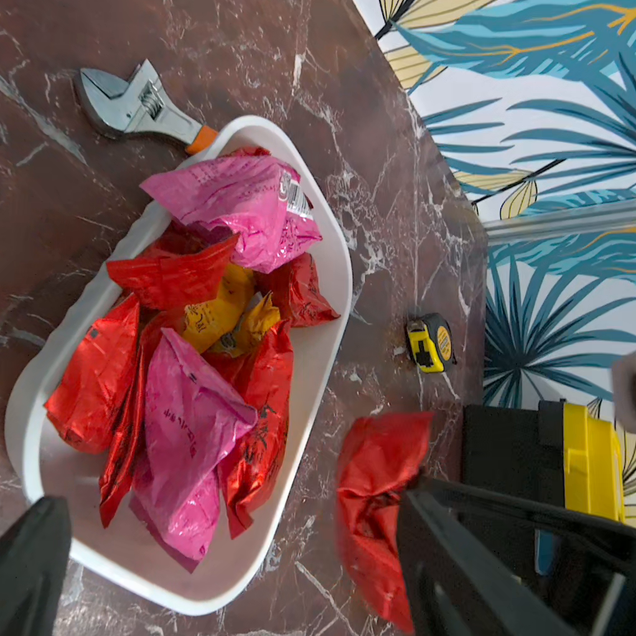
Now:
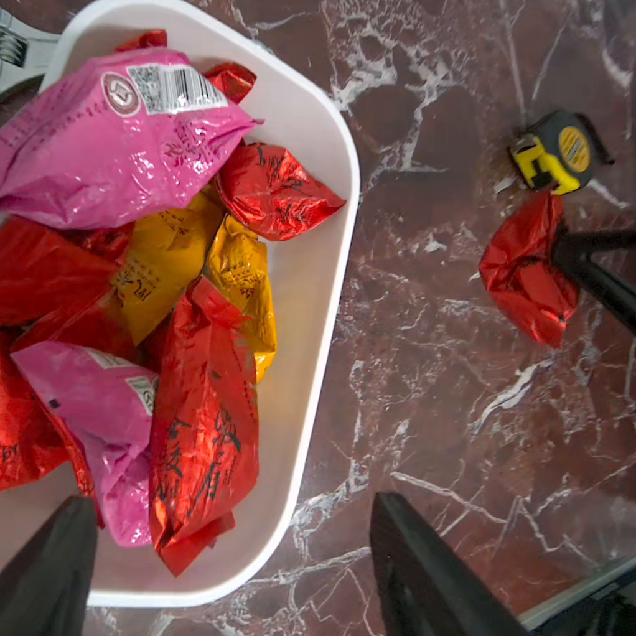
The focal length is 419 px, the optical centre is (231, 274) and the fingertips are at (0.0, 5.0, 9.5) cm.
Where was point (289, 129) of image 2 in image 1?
[318, 252]
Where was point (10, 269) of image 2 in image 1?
[199, 265]
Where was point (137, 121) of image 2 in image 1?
[282, 206]
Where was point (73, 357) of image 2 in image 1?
[192, 349]
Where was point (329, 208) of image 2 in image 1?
[330, 316]
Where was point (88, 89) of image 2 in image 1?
[272, 174]
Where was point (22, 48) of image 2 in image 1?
[157, 108]
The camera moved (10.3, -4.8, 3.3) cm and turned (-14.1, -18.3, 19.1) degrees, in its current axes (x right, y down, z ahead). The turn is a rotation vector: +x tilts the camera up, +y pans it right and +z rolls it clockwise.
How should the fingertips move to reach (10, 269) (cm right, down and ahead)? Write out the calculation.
In image 1: (199, 265)
Lens distortion: small
Without the rotation = (199, 265) rotated by (14.1, 18.3, -19.1) degrees = (315, 147)
Disparity in x = 315 − 10 = 305 px
Pixels from centre = 315 − 231 = 84 px
Depth = (focal length × move right − pixels from centre × move ahead) / disparity = (419 × 10.3 − 84 × 3.3) / 305 = (4315.7 − 277.2) / 305 = 4038.5 / 305 = 13.2 cm
Right of the camera = (x − centre x) × depth / focal length = (10 − 231) × 13.2 / 419 = -7.0 cm
Down from the camera = (y − centre y) × depth / focal length = (269 − 274) × 13.2 / 419 = -0.2 cm
From the fingertips = (right, down, depth) − fingertips = (-7.0, -0.2, 13.2) − (0.0, 5.0, 9.5) = (-7.0, -5.2, 3.7) cm
Would closing now pinch that exact spot? no
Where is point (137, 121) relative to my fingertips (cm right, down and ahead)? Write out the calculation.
In image 1: (282, 206)
Lens distortion: small
Without the rotation = (282, 206) rotated by (14.1, 18.3, -19.1) degrees = (387, 42)
Disparity in x = 387 − 137 = 250 px
Pixels from centre = 387 − 231 = 156 px
Depth = (focal length × move right − pixels from centre × move ahead) / disparity = (419 × 10.3 − 156 × 3.3) / 250 = (4315.7 − 514.8) / 250 = 3800.9 / 250 = 15.2 cm
Right of the camera ≈ -3.4 cm
Down from the camera ≈ -5.2 cm
From the fingertips = (right, down, depth) − fingertips = (-3.4, -5.2, 15.2) − (0.0, 5.0, 9.5) = (-3.4, -10.2, 5.7) cm
Would closing now pinch that exact spot? no
